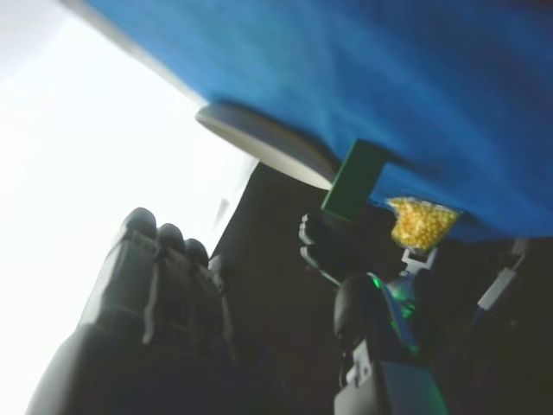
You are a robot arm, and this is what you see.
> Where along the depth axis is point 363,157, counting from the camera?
Somewhere near 0.196 m.
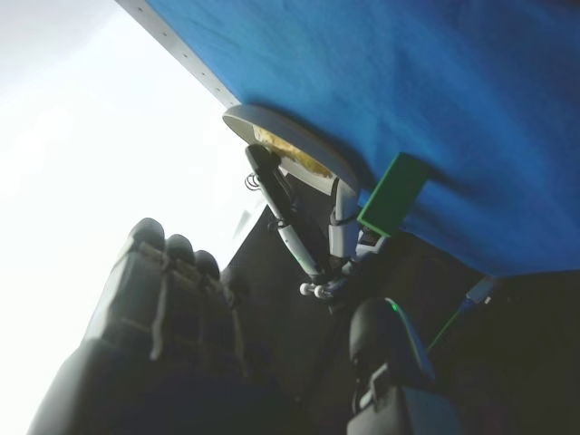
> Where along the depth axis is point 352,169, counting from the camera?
Somewhere near 0.314 m.
